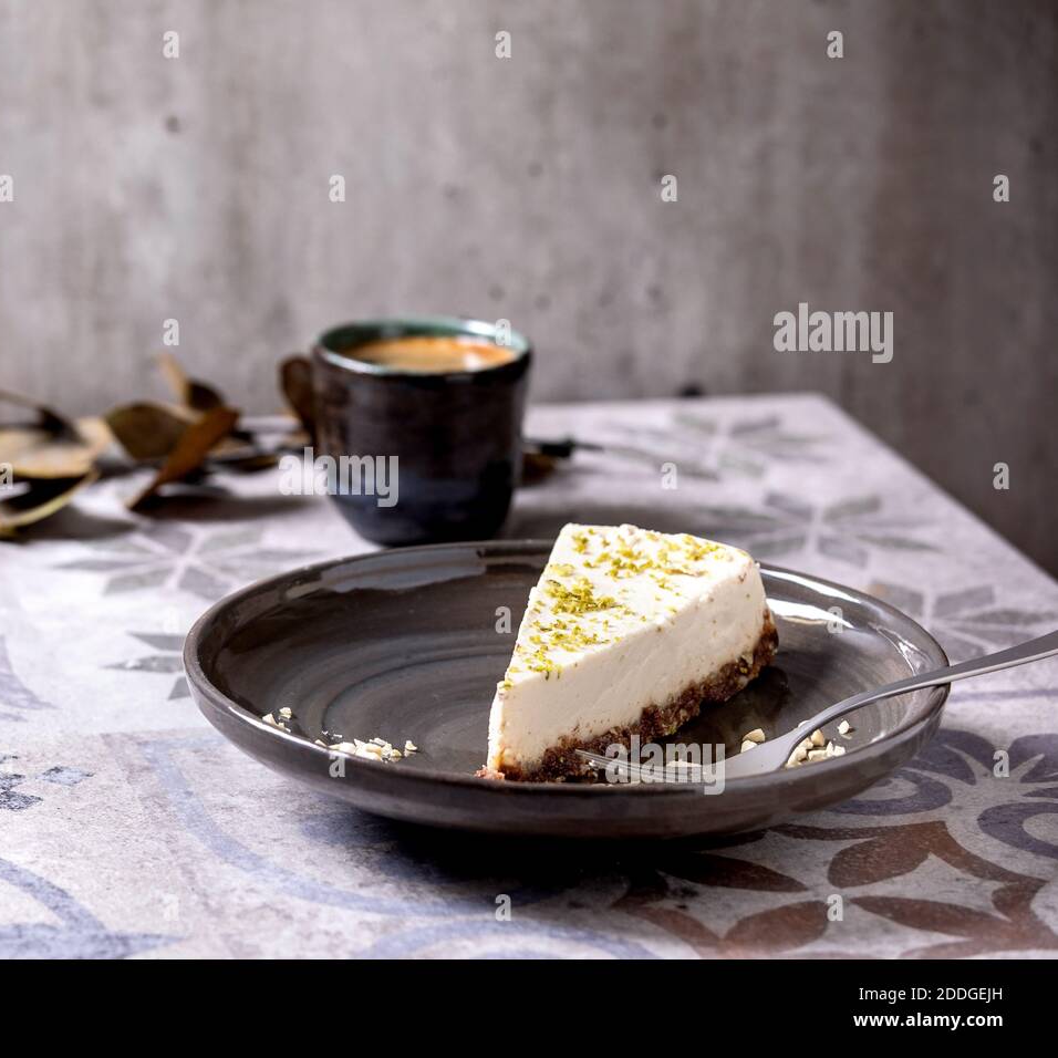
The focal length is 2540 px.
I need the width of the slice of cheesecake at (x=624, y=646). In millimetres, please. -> Something like 62 mm.
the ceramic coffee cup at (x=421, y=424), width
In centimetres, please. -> It's about 7.6 cm across.
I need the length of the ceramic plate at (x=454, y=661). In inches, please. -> That's around 8.4 in.
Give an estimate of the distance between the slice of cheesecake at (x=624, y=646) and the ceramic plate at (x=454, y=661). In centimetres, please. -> Best guess: 6.8 cm.
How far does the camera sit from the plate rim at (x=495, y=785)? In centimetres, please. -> Approximately 61.5 cm.
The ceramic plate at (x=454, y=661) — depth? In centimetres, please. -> 74.8 cm from the camera.
